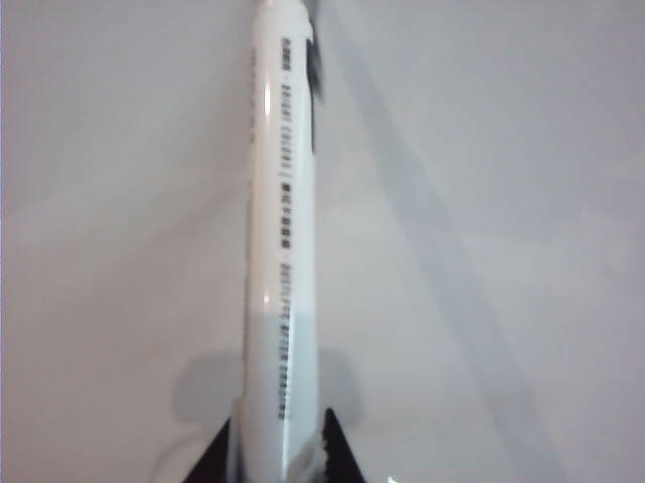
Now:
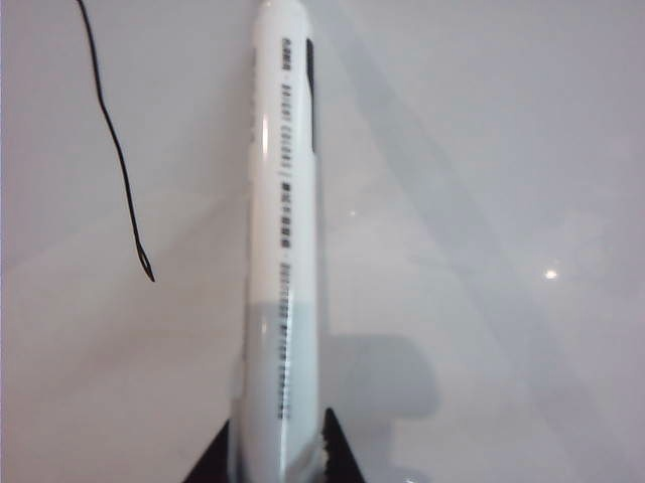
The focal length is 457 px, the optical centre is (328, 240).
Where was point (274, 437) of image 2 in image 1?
moved
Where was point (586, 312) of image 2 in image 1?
out of view
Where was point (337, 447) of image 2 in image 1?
on the gripper
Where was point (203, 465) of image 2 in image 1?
on the gripper
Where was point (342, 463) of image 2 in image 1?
on the gripper
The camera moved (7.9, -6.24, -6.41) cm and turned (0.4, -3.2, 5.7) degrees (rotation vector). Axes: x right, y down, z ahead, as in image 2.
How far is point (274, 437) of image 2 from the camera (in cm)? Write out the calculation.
Match in image 1: it moved, so can't triangulate
Depth ≈ 8.4 cm
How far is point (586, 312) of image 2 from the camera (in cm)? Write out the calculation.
Match in image 1: out of view, so can't triangulate
Depth ≈ 12.1 cm
